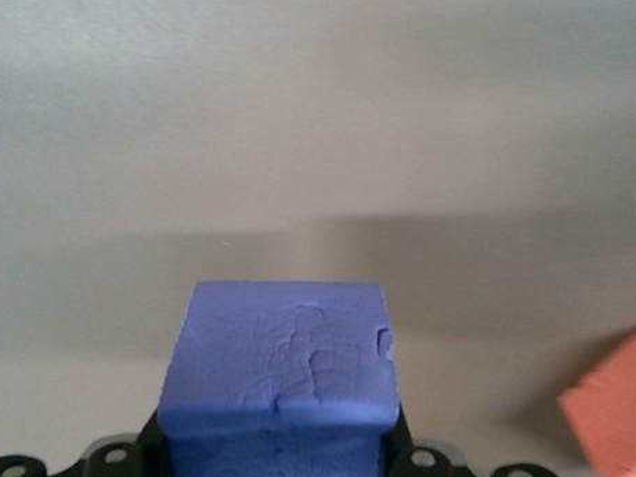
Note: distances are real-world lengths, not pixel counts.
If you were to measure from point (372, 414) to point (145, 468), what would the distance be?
0.052m

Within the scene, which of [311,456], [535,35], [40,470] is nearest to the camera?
[40,470]

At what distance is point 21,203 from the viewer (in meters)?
0.260

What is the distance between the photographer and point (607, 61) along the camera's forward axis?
0.218m

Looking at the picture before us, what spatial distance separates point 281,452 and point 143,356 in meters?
0.179

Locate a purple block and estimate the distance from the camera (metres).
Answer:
[278,371], 0.138 metres

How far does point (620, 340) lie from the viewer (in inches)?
10.58

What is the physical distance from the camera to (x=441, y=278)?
261 millimetres

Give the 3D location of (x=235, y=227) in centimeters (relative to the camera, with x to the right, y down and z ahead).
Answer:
(-3.9, -0.5, 25.7)

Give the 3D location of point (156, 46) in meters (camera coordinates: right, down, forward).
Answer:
(-0.069, -0.083, 0.227)

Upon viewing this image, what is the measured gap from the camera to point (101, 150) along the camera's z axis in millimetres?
247

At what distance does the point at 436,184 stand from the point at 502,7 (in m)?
0.078

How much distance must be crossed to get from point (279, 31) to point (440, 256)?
0.126 meters

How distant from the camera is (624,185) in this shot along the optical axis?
238 mm

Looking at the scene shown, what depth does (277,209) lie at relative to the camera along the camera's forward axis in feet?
0.829

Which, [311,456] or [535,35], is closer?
[311,456]

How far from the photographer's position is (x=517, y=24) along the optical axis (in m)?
0.215

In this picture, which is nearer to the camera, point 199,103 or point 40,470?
point 40,470
